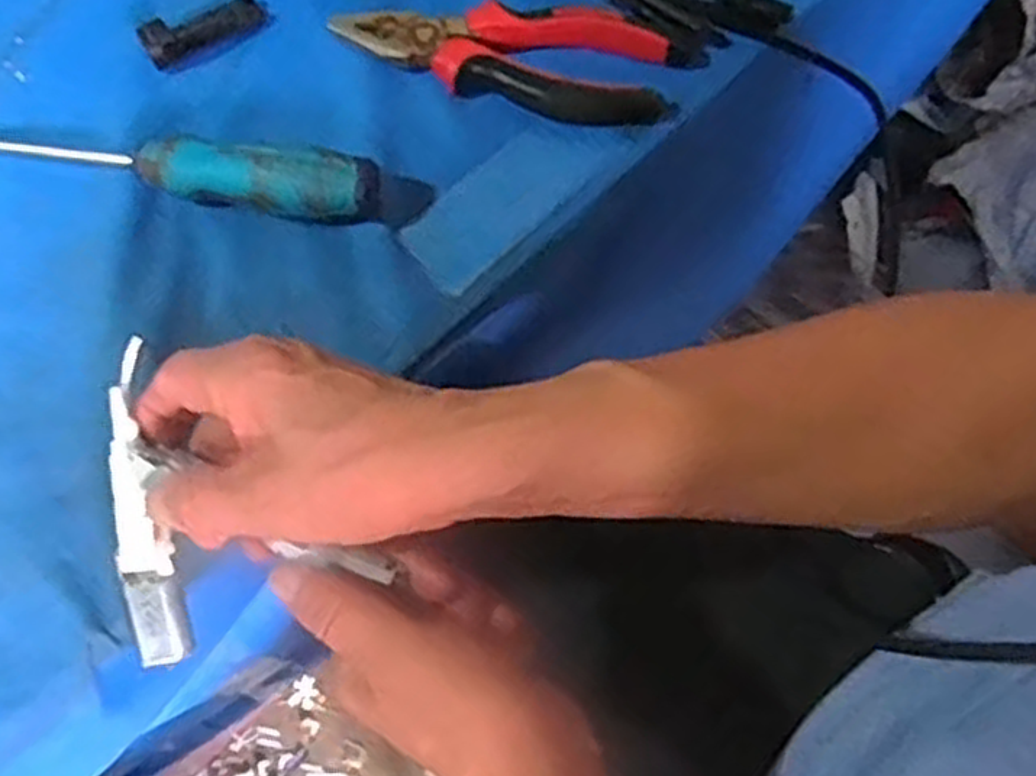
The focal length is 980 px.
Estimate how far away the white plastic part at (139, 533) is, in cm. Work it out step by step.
Opposite edges: (127, 343), (181, 663)
Real span ≈ 12.0 cm
Span in pixels = √((181 − 127)² + (663 − 343)²) = 325 px
Depth = focal length × real span ÷ span in pixels = 980 × 12.0 ÷ 325 = 36.2 cm
